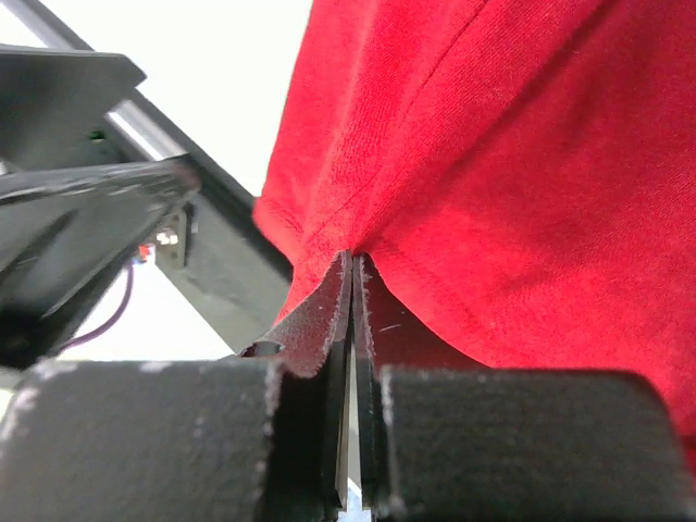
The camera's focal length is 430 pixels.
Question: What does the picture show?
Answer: A dark gripper with its jaws closed at a piece of red fabric, with black and grey metal parts against a white background on the left.

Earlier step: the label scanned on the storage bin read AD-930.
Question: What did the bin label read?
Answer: The bin label read AD-930.

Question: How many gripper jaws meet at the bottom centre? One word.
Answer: Two

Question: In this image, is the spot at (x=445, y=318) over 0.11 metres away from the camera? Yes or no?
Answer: Yes

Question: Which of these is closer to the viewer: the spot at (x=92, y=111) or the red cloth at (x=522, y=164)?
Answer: The red cloth at (x=522, y=164)

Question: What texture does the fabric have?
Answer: Soft, finely ribbed pile

